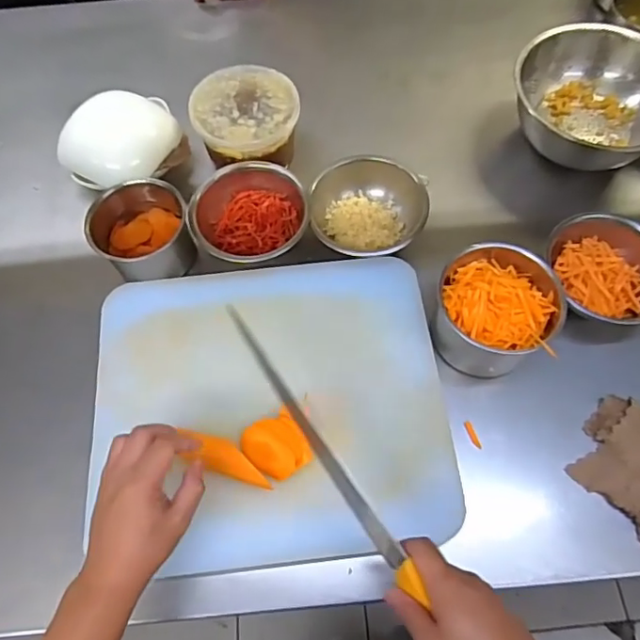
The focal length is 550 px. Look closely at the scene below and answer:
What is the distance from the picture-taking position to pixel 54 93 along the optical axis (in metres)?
0.91

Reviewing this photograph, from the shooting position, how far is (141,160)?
2.458 feet

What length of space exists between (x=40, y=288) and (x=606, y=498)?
2.413 feet

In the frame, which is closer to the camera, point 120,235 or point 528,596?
point 120,235

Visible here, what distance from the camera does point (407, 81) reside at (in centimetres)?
89.6

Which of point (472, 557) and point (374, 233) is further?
point (374, 233)

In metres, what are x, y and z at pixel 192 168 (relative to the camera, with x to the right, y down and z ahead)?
(-0.190, -0.226, 0.812)

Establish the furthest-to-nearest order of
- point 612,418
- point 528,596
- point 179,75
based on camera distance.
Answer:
point 528,596
point 179,75
point 612,418

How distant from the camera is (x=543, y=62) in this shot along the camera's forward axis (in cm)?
77.8

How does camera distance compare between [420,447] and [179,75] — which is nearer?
[420,447]

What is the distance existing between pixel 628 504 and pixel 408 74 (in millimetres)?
707

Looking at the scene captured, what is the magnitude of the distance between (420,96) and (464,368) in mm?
467

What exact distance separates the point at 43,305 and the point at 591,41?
2.730ft

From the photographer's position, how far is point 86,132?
740 mm

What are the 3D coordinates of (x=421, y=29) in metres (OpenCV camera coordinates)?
(0.172, -0.492, 0.927)

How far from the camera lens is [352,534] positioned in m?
0.53

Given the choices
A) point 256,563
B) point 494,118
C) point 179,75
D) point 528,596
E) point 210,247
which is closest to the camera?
point 256,563

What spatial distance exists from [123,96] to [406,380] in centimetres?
52.3

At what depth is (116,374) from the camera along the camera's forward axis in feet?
2.08

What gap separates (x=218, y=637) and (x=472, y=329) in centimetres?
110.9

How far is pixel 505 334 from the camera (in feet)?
1.98

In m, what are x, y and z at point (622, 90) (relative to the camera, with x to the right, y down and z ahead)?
(0.440, -0.333, 0.795)

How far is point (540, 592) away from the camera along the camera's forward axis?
4.279 feet
